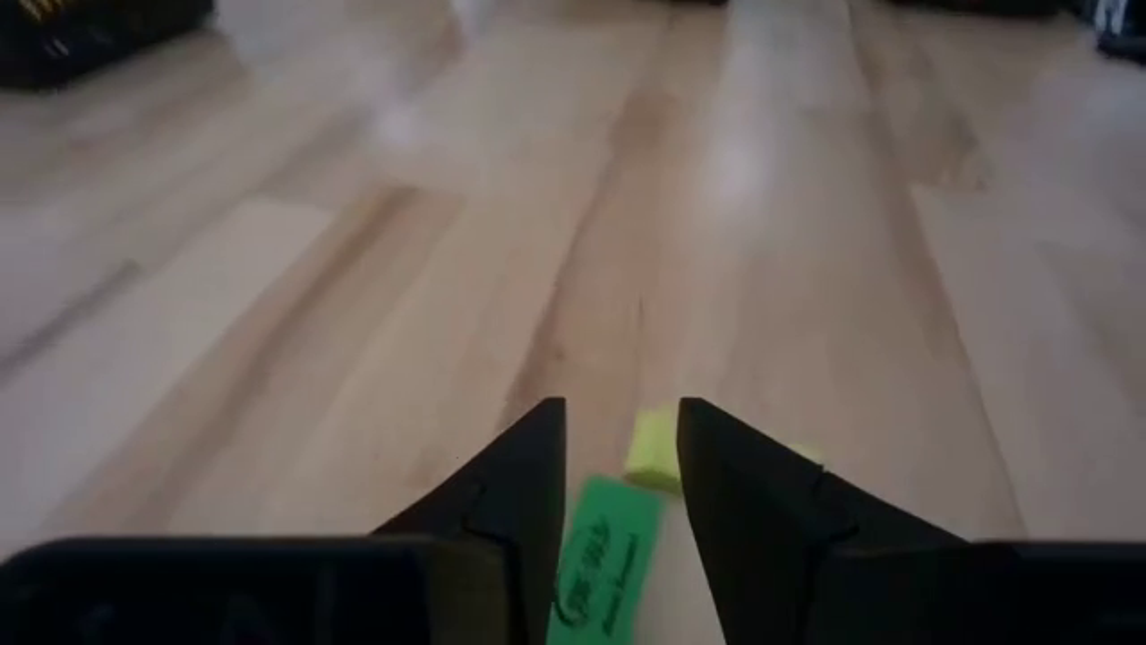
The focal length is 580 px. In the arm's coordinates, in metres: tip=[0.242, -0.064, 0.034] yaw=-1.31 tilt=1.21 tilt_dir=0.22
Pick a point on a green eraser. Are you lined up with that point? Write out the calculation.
Green eraser: pixel (600, 559)
Where the gripper would land if lowered straight down: (602, 539)
Error right in the image: about 0.000 m
Error up in the image: about -0.005 m
Image right, in the arm's axes = (cos(yaw), sin(yaw)) = (cos(-1.31), sin(-1.31)) = (0.258, -0.966)
Image up, in the arm's axes = (-sin(yaw), cos(yaw)) = (0.966, 0.258)
Move = error right * image right + error up * image up = 0.000 * (0.258, -0.966) + (-0.005) * (0.966, 0.258) = (-0.005, -0.001) m
Target = tip + move = (0.242, -0.064) + (-0.005, -0.001) = (0.237, -0.065) m
Distance to move = sqrt((-0.005)^2 + (-0.001)^2) = 0.005 m
Lined up (within 0.02 m)? 0.005 < 0.02, so yes
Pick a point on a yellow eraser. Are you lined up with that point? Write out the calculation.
Yellow eraser: pixel (654, 450)
Where the gripper would land if lowered straight down: (602, 539)
Error right in the image: about 0.014 m
Error up in the image: about 0.025 m
Image right, in the arm's axes = (cos(yaw), sin(yaw)) = (cos(-1.31), sin(-1.31)) = (0.258, -0.966)
Image up, in the arm's axes = (-sin(yaw), cos(yaw)) = (0.966, 0.258)
Move = error right * image right + error up * image up = 0.014 * (0.258, -0.966) + 0.025 * (0.966, 0.258) = (0.028, -0.007) m
Target = tip + move = (0.242, -0.064) + (0.028, -0.007) = (0.270, -0.071) m
Distance to move = sqrt(0.028^2 + (-0.007)^2) = 0.029 m
Lined up (within 0.02 m)? 0.029 >= 0.02, so no
